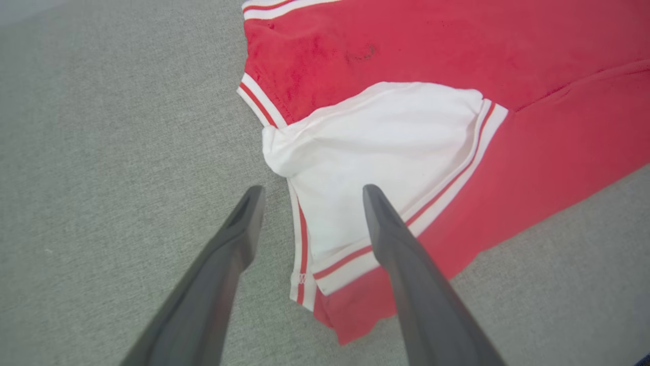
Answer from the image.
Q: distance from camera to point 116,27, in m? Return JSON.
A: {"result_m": 0.221}
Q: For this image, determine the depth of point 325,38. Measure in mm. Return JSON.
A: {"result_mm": 189}
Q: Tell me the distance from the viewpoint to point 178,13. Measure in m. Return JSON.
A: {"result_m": 0.224}
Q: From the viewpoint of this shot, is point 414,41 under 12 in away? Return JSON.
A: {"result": true}
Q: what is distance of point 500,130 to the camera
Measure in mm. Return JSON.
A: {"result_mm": 175}
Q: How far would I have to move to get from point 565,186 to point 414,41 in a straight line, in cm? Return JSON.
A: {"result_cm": 16.3}
